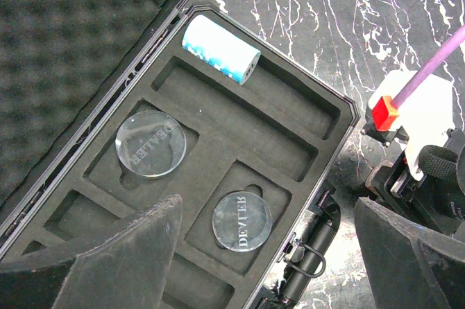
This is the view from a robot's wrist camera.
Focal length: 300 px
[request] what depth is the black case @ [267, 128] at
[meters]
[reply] roughly 0.318 m
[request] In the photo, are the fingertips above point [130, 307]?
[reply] yes
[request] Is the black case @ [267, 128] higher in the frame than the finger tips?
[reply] yes
